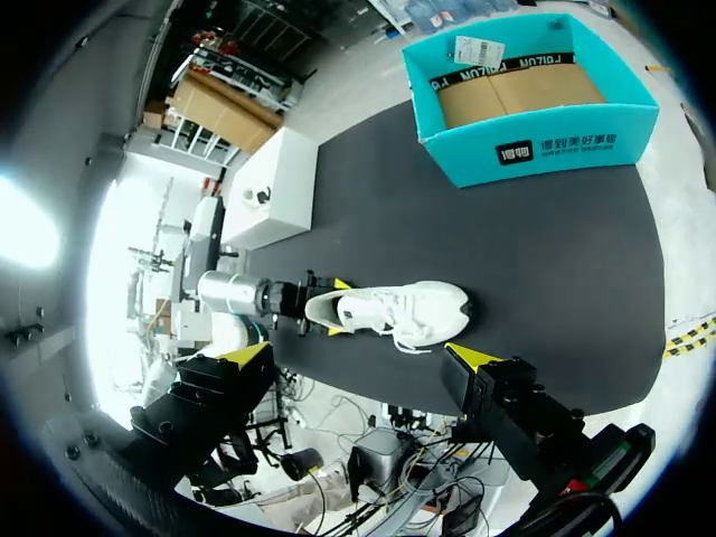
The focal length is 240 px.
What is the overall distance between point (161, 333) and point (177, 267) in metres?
1.453

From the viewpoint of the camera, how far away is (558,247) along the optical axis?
269 millimetres

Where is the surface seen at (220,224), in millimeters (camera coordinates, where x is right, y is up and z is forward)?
(-1047, 298, 1555)

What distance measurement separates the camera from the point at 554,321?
0.259 m

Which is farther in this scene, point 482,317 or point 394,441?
point 394,441

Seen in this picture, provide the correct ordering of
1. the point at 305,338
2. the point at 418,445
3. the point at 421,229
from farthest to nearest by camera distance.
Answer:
the point at 418,445 > the point at 305,338 > the point at 421,229

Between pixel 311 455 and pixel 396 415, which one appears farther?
pixel 311 455

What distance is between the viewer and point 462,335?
0.353 metres

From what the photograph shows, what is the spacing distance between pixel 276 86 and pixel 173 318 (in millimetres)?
4140

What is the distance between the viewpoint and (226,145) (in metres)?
4.002

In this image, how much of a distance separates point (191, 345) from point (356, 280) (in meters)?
4.680

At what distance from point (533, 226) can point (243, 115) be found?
11.711 feet

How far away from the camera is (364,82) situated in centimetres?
186.6

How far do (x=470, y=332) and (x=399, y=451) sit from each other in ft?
3.111

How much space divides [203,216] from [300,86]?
264.1cm

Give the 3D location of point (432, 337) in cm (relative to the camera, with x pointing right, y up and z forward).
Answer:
(10.9, -11.1, 33.3)

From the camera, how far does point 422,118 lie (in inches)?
11.80

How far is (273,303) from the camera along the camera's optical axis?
0.426 meters

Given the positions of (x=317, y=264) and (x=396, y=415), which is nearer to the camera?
(x=317, y=264)

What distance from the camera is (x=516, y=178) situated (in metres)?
0.323

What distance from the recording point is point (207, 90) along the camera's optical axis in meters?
2.017

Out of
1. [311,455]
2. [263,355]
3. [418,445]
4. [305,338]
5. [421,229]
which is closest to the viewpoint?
[263,355]

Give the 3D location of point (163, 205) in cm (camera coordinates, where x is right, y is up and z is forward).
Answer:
(-337.1, 100.7, 295.1)
